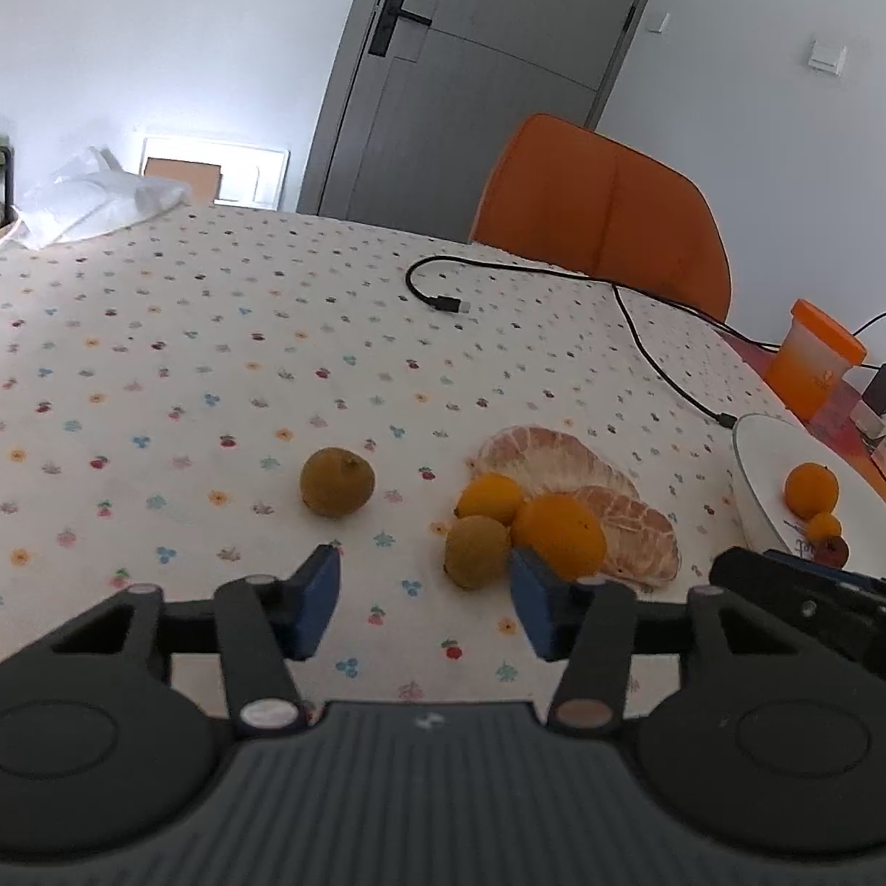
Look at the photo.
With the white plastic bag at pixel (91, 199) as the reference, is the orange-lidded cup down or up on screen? down
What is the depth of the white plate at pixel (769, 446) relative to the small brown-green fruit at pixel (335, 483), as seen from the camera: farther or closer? farther
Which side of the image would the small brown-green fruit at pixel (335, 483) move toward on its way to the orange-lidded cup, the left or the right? right
